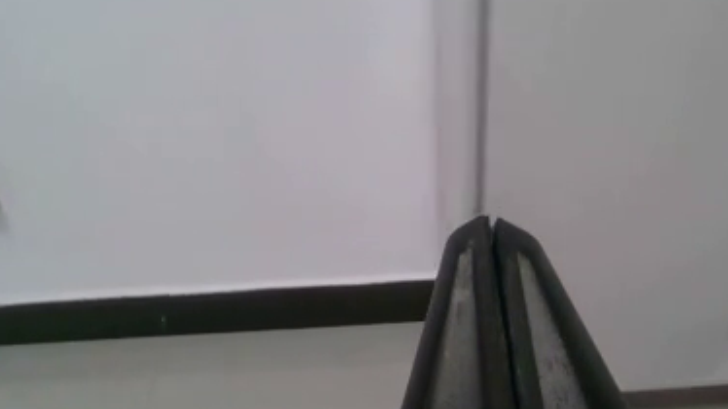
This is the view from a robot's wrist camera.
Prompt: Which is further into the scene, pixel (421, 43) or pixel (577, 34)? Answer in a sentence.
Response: Pixel (421, 43) is further away.

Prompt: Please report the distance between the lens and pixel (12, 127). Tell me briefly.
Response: 649 millimeters, roughly.

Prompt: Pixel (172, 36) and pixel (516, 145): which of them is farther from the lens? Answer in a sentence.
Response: Pixel (172, 36) is deeper.

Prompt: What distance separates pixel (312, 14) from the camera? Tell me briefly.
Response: About 591 millimeters.

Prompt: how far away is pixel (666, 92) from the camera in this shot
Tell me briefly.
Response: 377 millimeters, roughly.

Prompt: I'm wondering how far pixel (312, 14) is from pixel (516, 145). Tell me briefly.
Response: Around 274 millimeters.

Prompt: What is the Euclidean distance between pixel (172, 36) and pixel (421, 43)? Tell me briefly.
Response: Approximately 222 millimeters.

